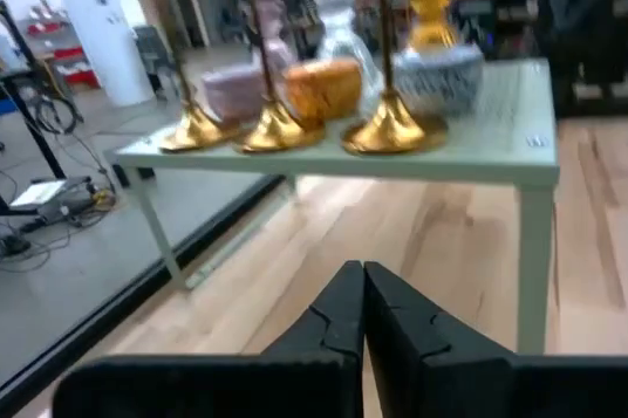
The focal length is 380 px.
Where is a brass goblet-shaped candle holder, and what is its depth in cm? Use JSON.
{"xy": [202, 132], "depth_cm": 29.1}
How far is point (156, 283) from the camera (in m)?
0.397
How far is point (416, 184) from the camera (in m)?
0.504
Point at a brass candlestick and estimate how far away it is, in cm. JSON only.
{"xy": [394, 132], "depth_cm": 21.3}
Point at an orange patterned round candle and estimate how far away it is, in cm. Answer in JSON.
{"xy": [323, 82], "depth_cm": 27.8}
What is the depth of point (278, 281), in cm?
37.8
